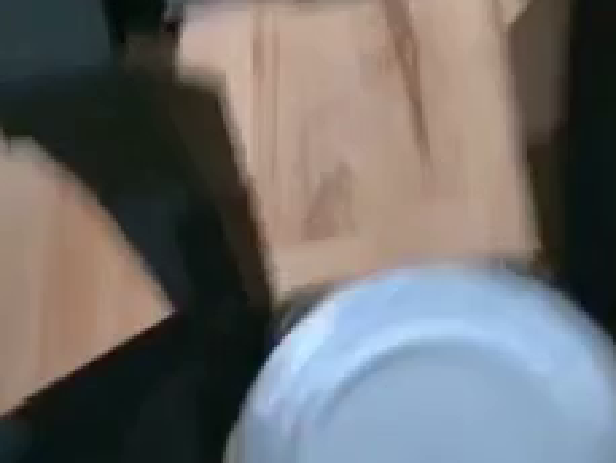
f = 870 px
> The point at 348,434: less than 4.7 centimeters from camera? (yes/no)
No.
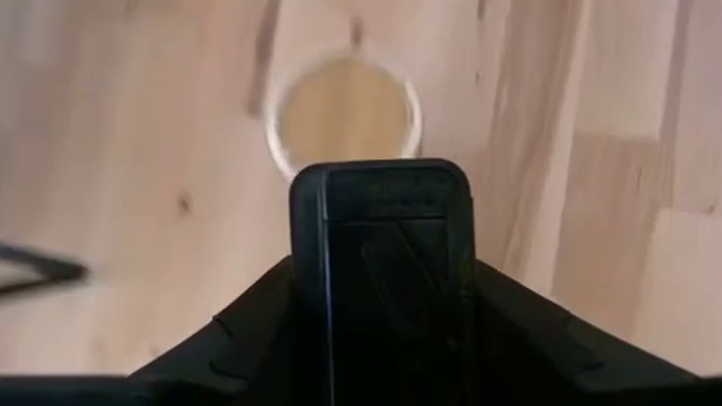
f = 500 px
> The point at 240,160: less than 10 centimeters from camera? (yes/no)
No.
